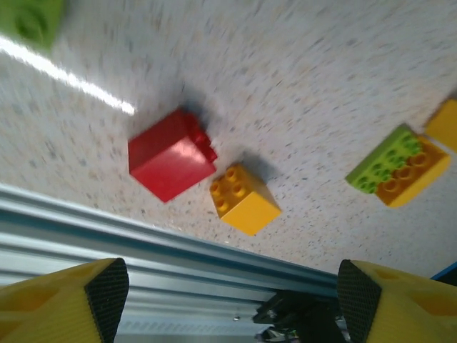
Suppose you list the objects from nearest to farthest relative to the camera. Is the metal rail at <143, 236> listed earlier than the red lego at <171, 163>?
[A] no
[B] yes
[A] no
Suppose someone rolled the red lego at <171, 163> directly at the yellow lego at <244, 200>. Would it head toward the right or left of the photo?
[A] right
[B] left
[A] right
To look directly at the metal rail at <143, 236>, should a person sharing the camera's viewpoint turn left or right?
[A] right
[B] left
[B] left
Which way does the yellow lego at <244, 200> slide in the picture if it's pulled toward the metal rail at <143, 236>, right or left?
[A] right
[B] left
[B] left
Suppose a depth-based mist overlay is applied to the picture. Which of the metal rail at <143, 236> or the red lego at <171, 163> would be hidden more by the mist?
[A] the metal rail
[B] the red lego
[A] the metal rail
